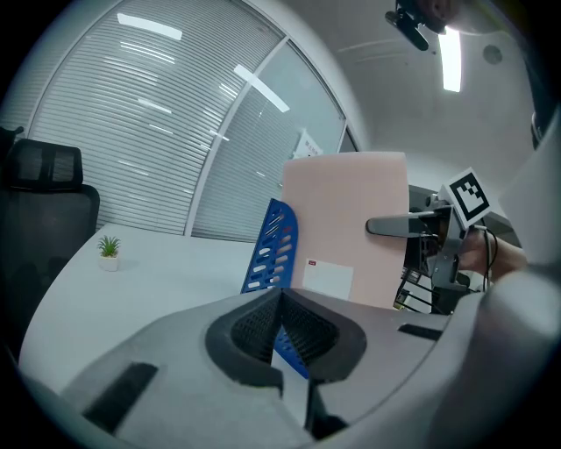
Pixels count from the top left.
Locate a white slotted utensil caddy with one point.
I don't see the white slotted utensil caddy anywhere in the frame.
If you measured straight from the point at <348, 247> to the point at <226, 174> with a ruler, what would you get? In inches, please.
around 28.5 in
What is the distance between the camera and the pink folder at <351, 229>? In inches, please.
around 8.1 in
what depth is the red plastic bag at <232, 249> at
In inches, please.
I don't see the red plastic bag anywhere in the frame.
